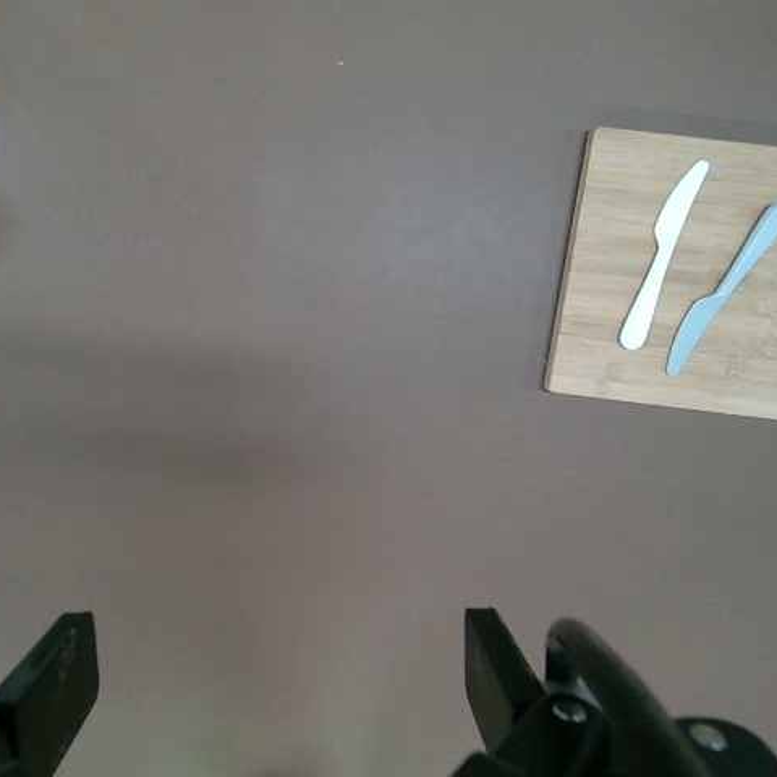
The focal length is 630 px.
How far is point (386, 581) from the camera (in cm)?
63.6
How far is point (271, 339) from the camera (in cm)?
59.9
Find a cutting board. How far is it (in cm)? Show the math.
Pixel: (758, 363)
Endpoints: (689, 407), (719, 142)
Apparent size = sqrt((719 - 689)**2 + (407 - 142)**2) = 267 px
Actual size ~ 23.9 cm
Distance from the camera = focal length * actual size / apparent size = 630 * 23.9 / 267 = 56.4 cm
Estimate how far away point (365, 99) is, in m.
0.560
